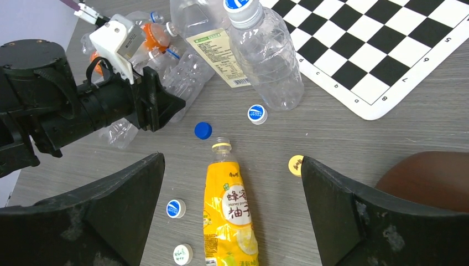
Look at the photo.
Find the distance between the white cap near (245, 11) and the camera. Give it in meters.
About 0.205 m.
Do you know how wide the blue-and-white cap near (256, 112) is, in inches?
Around 1.3 in, I'd say.
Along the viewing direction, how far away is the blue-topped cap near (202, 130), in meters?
Close to 0.422 m.
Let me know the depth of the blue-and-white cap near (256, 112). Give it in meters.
I'd estimate 0.387 m.
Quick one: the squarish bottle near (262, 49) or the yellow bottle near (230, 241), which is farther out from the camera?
The yellow bottle is further.
